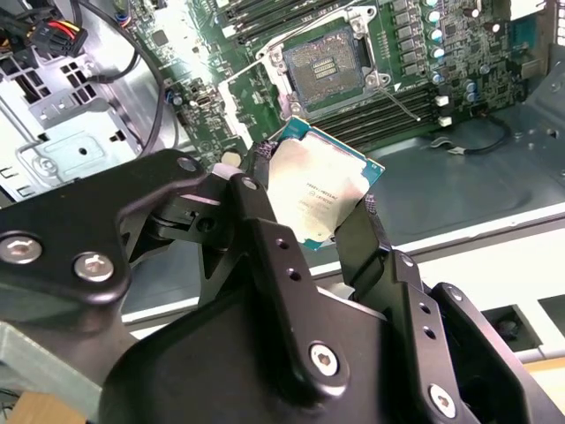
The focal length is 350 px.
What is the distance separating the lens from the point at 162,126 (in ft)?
1.151

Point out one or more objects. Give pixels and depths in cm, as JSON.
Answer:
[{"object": "cpu", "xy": [322, 190], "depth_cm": 14.8}]

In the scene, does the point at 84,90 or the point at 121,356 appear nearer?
the point at 121,356

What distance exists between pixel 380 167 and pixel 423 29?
0.655 feet

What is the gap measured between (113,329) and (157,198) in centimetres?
3.6

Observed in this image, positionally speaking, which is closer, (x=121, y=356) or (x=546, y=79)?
(x=121, y=356)

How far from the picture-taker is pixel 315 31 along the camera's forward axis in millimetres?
283

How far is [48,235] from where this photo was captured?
0.066 metres

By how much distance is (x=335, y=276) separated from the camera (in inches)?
9.23

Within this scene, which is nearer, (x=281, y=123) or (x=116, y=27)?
(x=116, y=27)

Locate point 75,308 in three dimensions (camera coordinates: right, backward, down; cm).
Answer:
(-3.6, -6.0, 1.7)

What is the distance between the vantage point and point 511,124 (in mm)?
290

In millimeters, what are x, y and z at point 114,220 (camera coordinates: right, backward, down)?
(-37, -76, 2)

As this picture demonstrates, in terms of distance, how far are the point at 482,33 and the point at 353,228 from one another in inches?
9.56

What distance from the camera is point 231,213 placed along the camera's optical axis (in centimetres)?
10.8

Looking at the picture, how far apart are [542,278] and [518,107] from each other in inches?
6.27

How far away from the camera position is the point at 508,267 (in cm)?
22.5

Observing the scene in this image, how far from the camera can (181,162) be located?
0.104 metres
